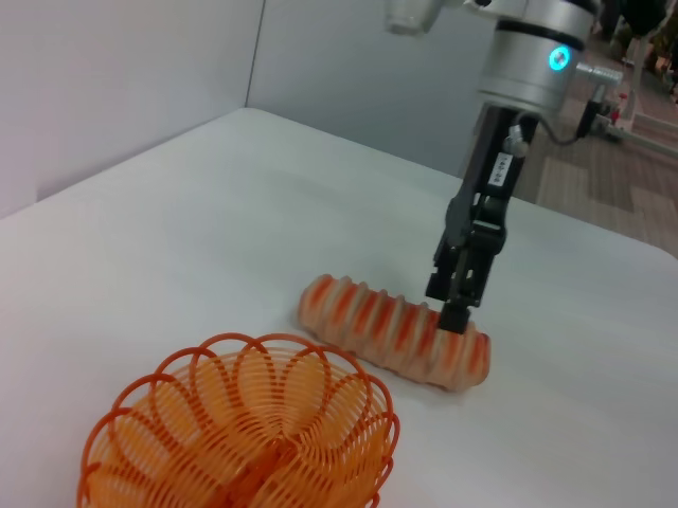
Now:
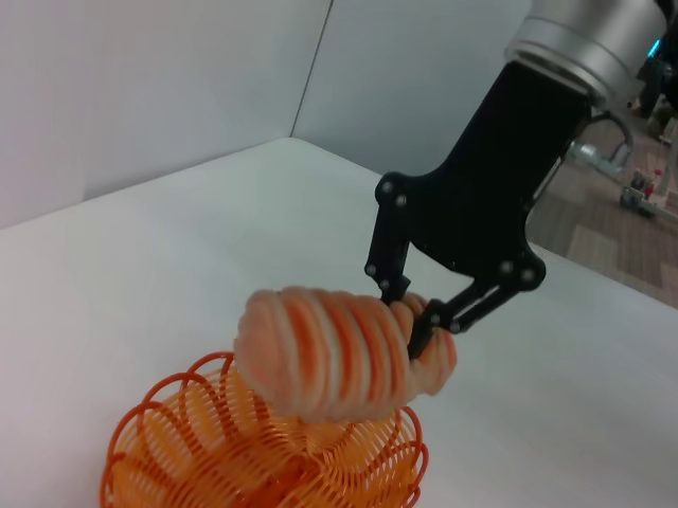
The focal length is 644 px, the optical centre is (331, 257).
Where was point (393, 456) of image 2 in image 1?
[367, 428]
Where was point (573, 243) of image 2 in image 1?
[543, 179]
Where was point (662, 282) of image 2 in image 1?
[634, 206]
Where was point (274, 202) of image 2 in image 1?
[234, 179]
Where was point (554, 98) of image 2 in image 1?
moved
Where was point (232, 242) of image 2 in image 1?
[194, 227]
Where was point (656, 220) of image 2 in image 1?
[624, 144]
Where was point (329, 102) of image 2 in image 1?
[281, 67]
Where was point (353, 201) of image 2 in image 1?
[314, 169]
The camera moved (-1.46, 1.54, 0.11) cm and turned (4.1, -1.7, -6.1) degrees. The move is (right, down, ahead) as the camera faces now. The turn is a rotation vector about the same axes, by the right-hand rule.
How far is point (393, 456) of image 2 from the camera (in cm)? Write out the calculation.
Match in image 1: (367, 428)
Lens distortion: small
With the camera's turn undone = (367, 428) rotated by (-4.1, 1.7, 6.1) degrees = (366, 483)
Shift in x = 366 - 393 = -27 px
Pixels from centre = 366 - 331 = 35 px
Depth = (focal length * move right - pixels from centre * move ahead) / shift = (644 * (-1.46) - 35 * 0.11) / (-27) = (-940.24 - 3.85) / (-27) = -944.09 / (-27) = 35.0 cm
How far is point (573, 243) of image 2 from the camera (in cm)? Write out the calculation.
Match in image 1: (543, 179)
Lens distortion: small
With the camera's turn undone = (543, 179) rotated by (-4.1, 1.7, 6.1) degrees = (568, 249)
Shift in y = 249 - 243 = 6 px, too small to triangulate
Depth by eye ~ 295.3 cm
